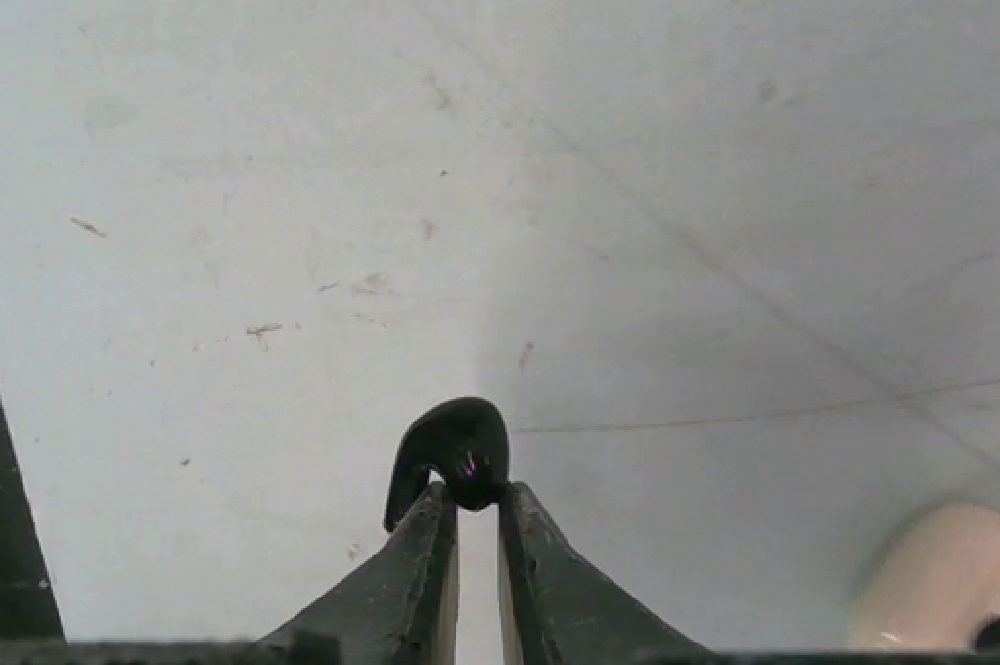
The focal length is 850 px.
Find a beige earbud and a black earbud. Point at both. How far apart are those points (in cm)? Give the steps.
Beige earbud: at (963, 593), depth: about 20.4 cm
Black earbud: at (456, 446), depth: about 14.1 cm
Gap in the image plane: about 12.8 cm
Depth gap = 20.4 - 14.1 = 6.3 cm
Total distance = sqrt(gap in the image plane^2 + depth gap^2) = sqrt(12.8^2 + 6.3^2) = 14.3 cm
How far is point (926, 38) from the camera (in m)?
0.177
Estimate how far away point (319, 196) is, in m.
0.173
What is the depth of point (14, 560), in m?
0.211
